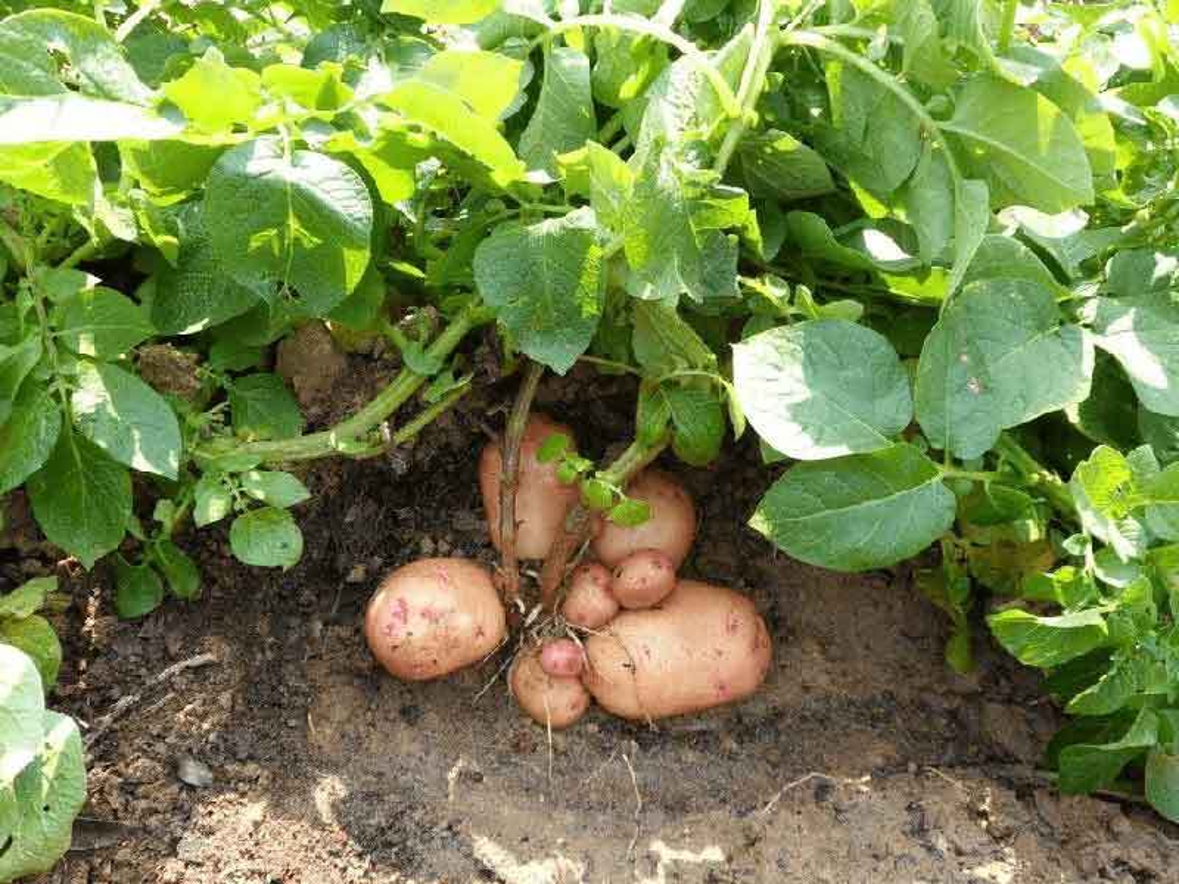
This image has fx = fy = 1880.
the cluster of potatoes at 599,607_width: 187 millimetres
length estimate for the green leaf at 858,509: 89 millimetres
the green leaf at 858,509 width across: 49 millimetres
